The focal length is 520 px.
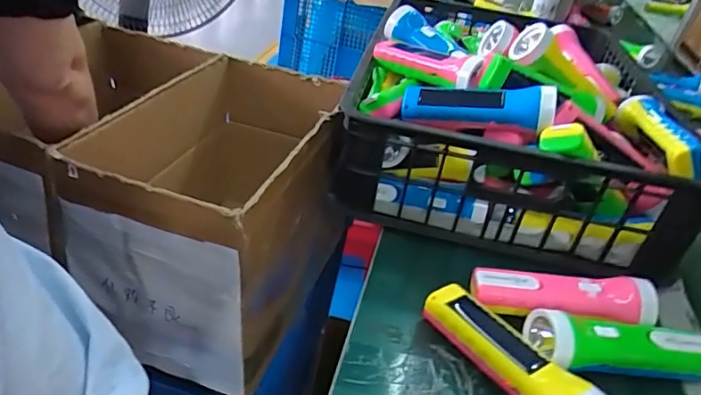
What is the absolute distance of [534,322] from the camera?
0.47 m

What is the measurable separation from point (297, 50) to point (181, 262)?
1337mm

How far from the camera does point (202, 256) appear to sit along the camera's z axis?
0.48m

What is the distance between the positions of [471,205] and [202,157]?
1.554 ft

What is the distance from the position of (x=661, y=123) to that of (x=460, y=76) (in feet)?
0.75

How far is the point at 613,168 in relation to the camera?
0.51 metres

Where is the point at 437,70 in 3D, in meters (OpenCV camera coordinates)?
(0.105, -0.154, 0.631)

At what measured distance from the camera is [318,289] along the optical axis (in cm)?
96.3

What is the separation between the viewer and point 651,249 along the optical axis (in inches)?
22.31

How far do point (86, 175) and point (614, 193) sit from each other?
53.1cm

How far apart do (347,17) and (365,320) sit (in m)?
1.15

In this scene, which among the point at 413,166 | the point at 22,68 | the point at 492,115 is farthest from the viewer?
the point at 413,166

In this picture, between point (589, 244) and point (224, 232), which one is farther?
point (589, 244)

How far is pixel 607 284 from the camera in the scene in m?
0.51

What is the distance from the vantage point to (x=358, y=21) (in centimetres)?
146.7

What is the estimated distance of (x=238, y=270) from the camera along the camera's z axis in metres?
0.47

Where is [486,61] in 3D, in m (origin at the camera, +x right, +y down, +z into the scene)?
(0.152, -0.154, 0.586)

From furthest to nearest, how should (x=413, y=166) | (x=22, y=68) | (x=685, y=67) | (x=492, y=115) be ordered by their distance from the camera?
(x=685, y=67) > (x=413, y=166) > (x=492, y=115) > (x=22, y=68)

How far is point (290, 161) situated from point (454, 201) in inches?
7.51

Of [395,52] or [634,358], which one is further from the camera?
[395,52]

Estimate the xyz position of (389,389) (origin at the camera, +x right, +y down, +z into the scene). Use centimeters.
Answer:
(3.1, 15.8, 43.0)

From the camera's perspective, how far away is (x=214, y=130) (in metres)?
0.83

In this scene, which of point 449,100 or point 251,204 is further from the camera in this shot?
point 449,100
